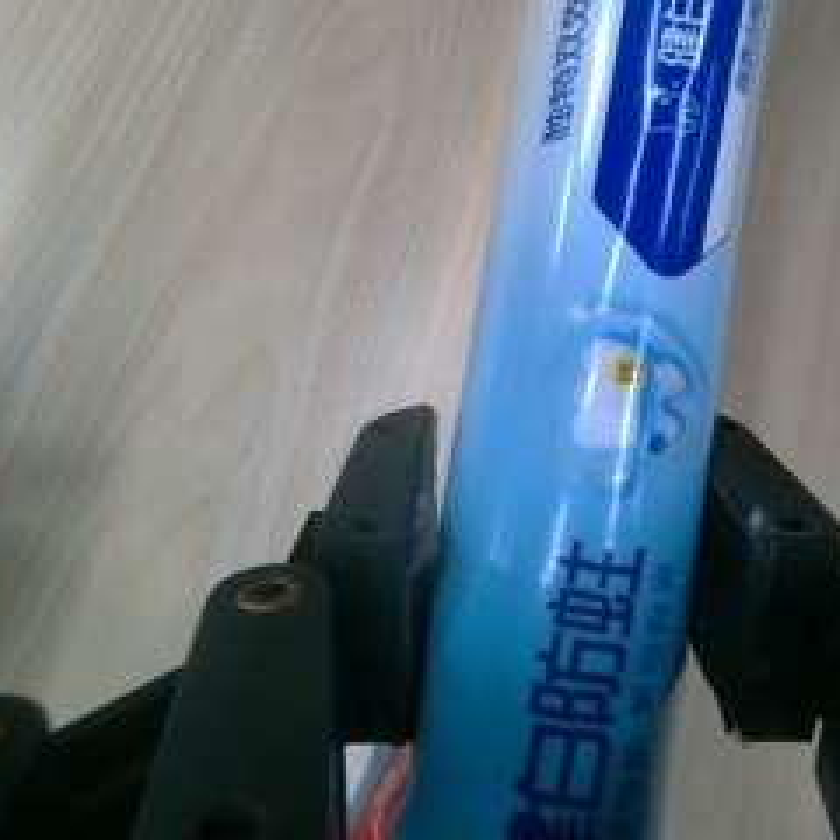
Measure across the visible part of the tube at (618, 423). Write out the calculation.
True span ≈ 2.6 cm
Edges: (464, 403), (711, 436)
Span in the image = √((711 − 464)² + (436 − 403)²) = 249 px
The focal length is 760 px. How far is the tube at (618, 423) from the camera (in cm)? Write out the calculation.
Depth = focal length × true span ÷ span in the image = 760 × 2.6 ÷ 249 = 7.9 cm
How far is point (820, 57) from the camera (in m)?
0.208
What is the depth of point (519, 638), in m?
0.075
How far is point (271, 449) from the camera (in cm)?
18.4
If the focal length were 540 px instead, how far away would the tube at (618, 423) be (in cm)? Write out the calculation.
Depth = focal length × true span ÷ span in the image = 540 × 2.6 ÷ 249 = 5.6 cm
